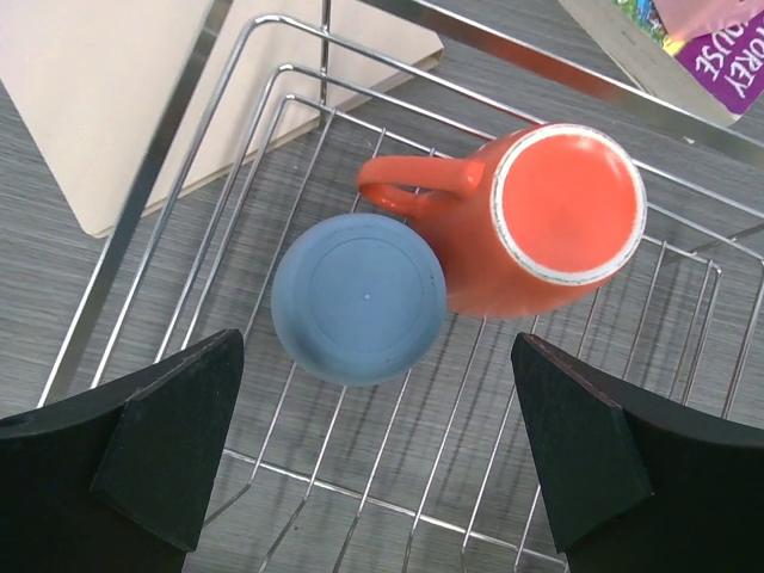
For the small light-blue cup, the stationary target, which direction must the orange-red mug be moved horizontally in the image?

Left

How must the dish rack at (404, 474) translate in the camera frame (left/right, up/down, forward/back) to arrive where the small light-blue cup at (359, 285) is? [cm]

Left by 1.9 cm, up by 11.2 cm and back by 13.0 cm

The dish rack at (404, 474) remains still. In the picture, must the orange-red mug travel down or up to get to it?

Down

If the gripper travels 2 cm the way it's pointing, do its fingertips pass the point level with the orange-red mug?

No

